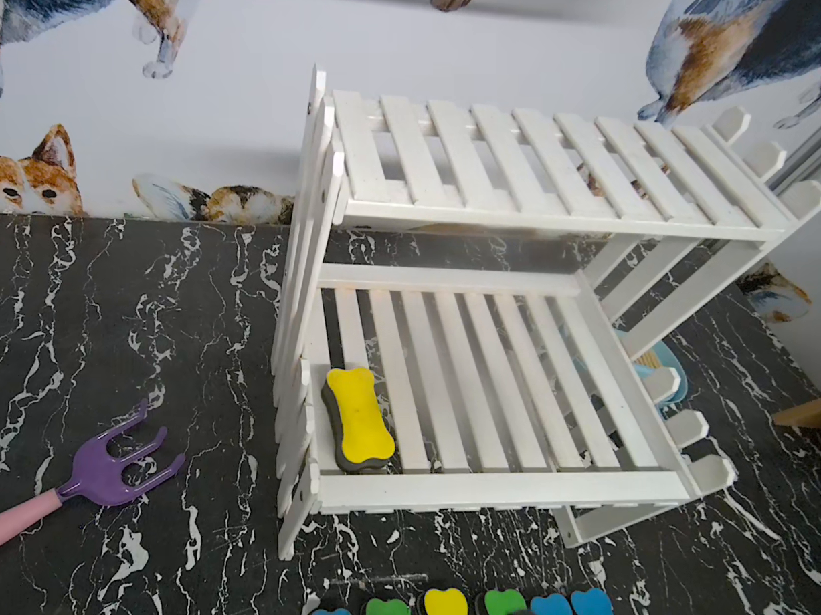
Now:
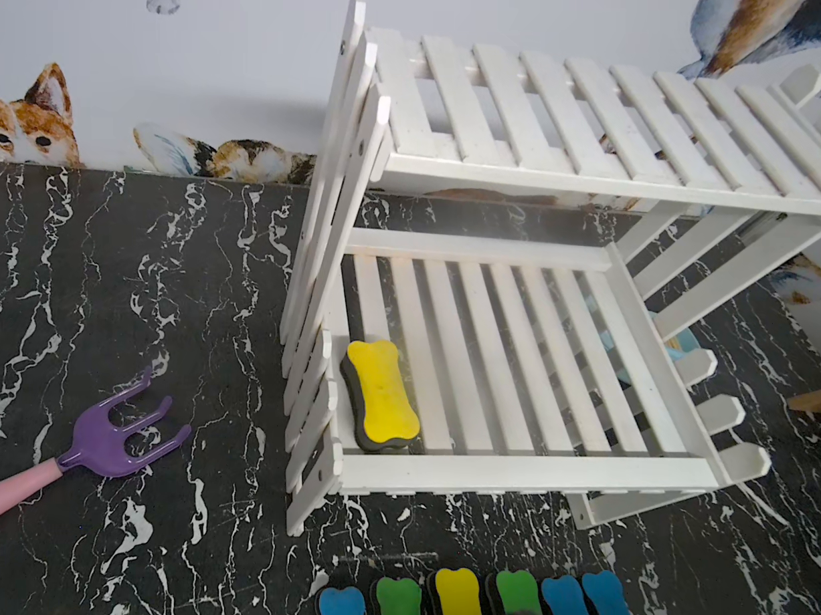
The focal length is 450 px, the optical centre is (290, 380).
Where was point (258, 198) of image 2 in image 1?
[250, 239]
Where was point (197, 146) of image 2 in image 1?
[191, 193]
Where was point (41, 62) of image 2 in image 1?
[48, 124]
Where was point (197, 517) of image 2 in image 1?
[191, 543]
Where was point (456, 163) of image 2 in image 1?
[408, 206]
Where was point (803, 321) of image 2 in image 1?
[785, 339]
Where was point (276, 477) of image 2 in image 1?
[267, 503]
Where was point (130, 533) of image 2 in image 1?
[126, 560]
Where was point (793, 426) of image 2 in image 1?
[779, 441]
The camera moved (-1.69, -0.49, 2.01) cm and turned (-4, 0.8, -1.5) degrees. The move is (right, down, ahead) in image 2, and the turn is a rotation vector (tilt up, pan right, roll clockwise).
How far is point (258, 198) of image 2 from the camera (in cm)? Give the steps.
Same point in image 1: (250, 239)
Lens distortion: small, but non-square pixels can throw off triangulation
Depth by eye: about 57.8 cm
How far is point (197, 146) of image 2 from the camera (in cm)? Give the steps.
Same point in image 1: (191, 193)
Lens distortion: small, but non-square pixels can throw off triangulation
Depth by eye: about 57.3 cm
